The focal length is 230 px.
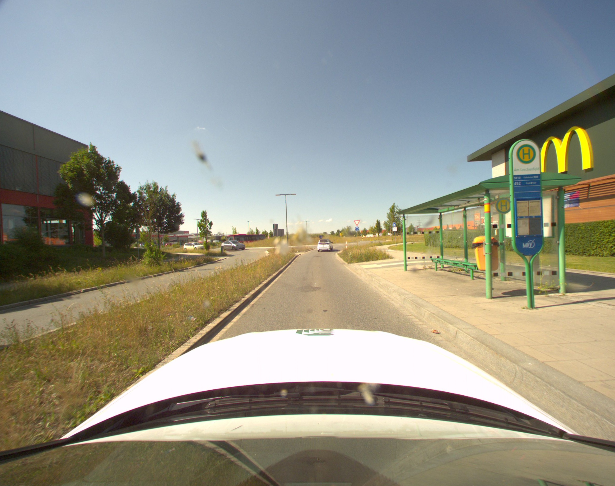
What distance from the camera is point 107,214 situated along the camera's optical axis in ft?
64.2

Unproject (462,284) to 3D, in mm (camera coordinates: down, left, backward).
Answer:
(1143, -4119, -6276)

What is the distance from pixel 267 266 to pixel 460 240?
51.9 feet

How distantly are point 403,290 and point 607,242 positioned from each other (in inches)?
384

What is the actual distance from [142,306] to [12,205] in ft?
81.9

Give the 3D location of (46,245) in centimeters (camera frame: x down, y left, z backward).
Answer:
(24, 1724, -1498)

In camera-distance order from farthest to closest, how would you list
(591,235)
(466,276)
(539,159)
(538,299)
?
(591,235) > (466,276) > (538,299) > (539,159)

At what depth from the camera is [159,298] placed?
5101 mm

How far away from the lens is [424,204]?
7126 millimetres

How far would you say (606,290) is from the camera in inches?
187

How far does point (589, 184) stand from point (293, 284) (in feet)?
65.6

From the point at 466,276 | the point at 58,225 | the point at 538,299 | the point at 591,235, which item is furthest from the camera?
the point at 58,225

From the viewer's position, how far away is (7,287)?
414 centimetres

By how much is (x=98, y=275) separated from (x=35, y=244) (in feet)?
23.9

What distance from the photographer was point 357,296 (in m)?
6.31

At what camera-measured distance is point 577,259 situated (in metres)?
8.57

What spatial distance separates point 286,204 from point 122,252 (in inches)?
718

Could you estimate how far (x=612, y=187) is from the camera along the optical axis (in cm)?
1355

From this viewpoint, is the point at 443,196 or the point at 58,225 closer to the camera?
the point at 443,196

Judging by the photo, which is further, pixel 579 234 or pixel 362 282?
pixel 579 234

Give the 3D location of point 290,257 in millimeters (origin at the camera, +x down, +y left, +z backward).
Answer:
(1184, 1663, -17652)

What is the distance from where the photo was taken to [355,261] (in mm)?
14626

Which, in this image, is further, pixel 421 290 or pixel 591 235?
pixel 591 235
